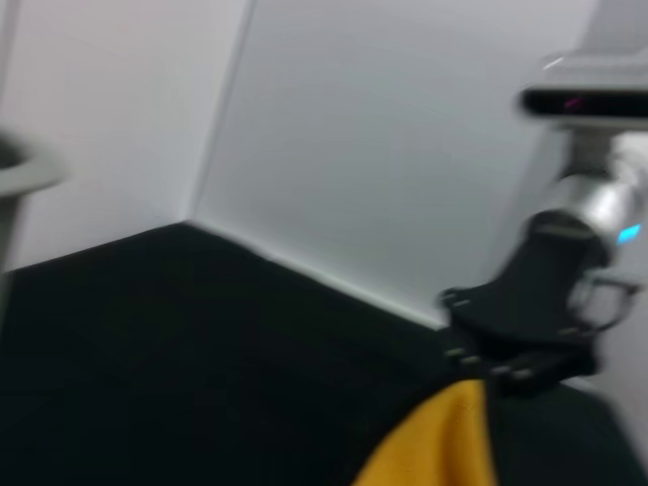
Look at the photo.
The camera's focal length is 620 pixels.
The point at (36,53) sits 46 cm from the camera.
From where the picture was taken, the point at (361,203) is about 83 cm away.
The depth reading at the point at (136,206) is 70 cm.
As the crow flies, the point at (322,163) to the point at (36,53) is 42 cm.
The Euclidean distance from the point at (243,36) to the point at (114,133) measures 27 cm.
